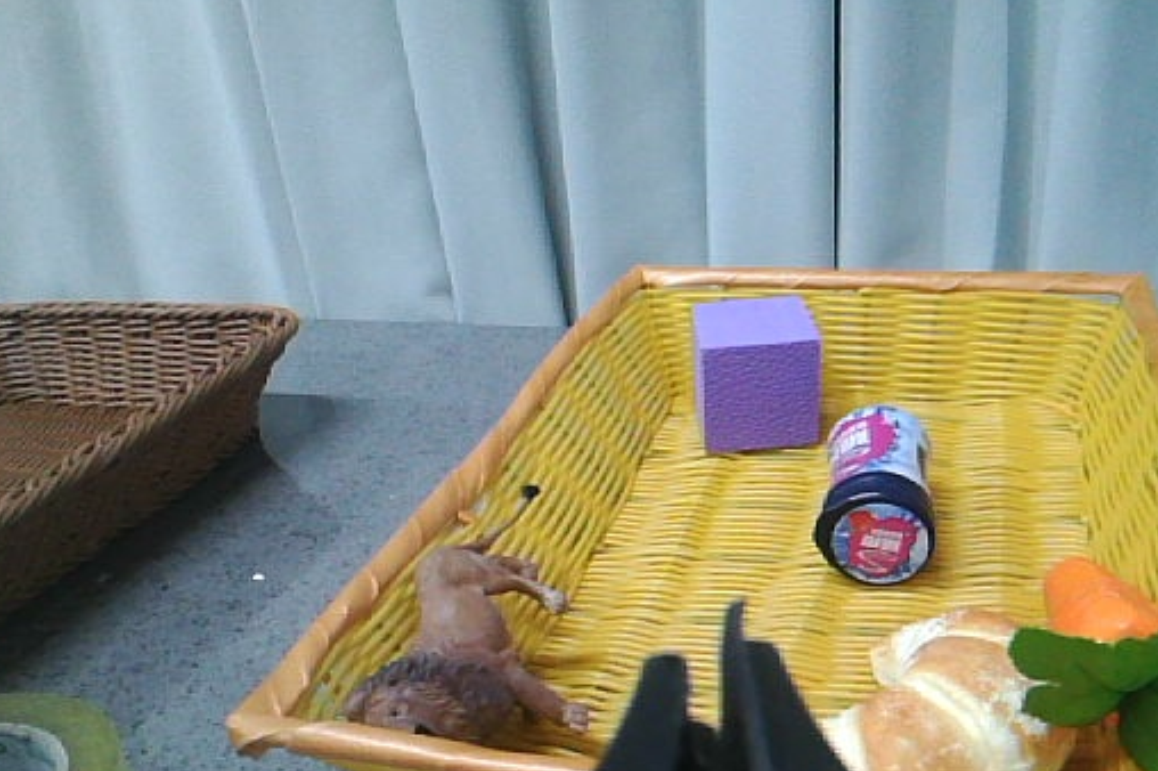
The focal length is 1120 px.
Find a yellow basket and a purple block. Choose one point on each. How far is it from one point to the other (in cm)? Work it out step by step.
Yellow basket: pixel (1047, 386), depth ≈ 60.6 cm
Purple block: pixel (757, 345), depth ≈ 54.6 cm
Gap in the image plane ≈ 16.0 cm
Depth gap = 60.6 - 54.6 = 6.0 cm
Distance = √(gap in the image plane² + depth gap²) = √(16.0² + 6.0²) = 17.1 cm
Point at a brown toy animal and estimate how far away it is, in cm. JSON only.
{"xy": [459, 683], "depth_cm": 35.6}
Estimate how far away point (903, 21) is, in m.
0.67
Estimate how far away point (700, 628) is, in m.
0.46
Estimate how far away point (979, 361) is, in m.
0.61
